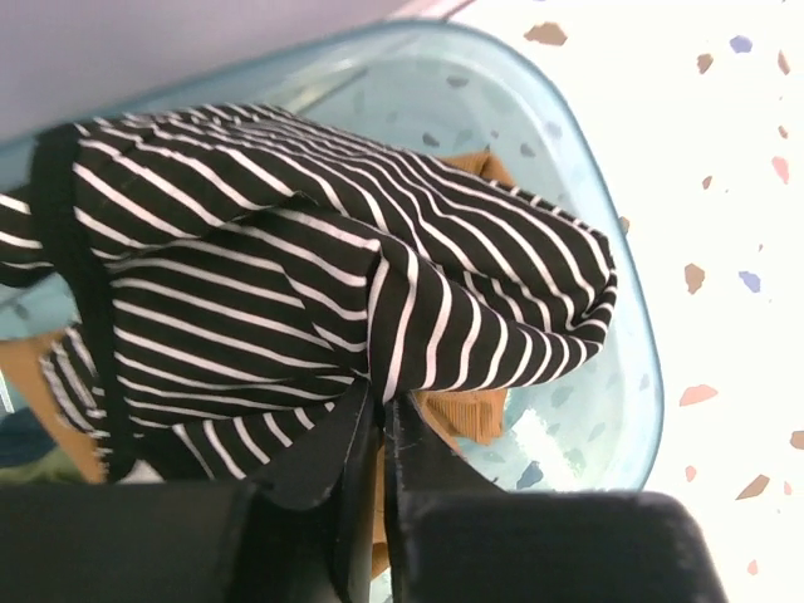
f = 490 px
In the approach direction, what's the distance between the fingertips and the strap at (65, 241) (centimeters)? The strap at (65, 241) is 1.6 cm ahead.
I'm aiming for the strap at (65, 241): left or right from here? I'd say left.
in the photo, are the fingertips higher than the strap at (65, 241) No.
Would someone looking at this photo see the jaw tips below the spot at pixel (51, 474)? No.
